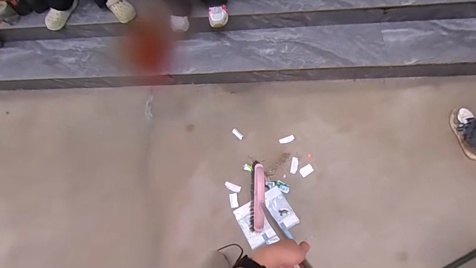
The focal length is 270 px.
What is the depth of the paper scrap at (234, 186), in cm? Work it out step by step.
Endpoints: (224, 184), (240, 190)
True size ~ 8.5 cm
Size in pixels = sqrt((240 - 224)**2 + (190 - 184)**2) = 17 px
Distance = focal length * true size / size in pixels = 270 * 8.5 / 17 = 135.0 cm
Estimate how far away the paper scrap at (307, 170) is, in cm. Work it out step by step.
Endpoints: (300, 174), (312, 166)
True size ~ 7.1 cm
Size in pixels = sqrt((312 - 300)**2 + (174 - 166)**2) = 14 px
Distance = focal length * true size / size in pixels = 270 * 7.1 / 14 = 136.9 cm
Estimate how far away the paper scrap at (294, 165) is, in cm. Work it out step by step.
Endpoints: (295, 157), (293, 174)
True size ~ 8.6 cm
Size in pixels = sqrt((295 - 293)**2 + (174 - 157)**2) = 17 px
Distance = focal length * true size / size in pixels = 270 * 8.6 / 17 = 136.6 cm
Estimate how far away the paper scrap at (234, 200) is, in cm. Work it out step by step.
Endpoints: (233, 193), (234, 208)
True size ~ 7.4 cm
Size in pixels = sqrt((234 - 233)**2 + (208 - 193)**2) = 15 px
Distance = focal length * true size / size in pixels = 270 * 7.4 / 15 = 133.2 cm
